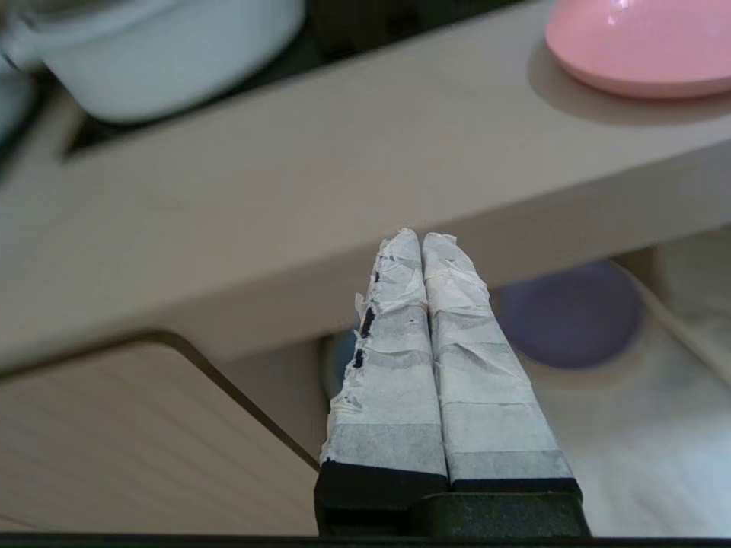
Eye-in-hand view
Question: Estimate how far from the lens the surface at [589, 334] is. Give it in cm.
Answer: around 69.0 cm

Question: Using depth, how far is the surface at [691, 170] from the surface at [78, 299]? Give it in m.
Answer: around 0.473 m

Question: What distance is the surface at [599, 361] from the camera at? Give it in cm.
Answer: around 66.5 cm

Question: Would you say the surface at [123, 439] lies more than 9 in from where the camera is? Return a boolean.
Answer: true

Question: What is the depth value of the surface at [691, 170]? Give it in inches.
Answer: around 12.7 in

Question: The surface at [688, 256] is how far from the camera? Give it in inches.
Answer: around 28.8 in

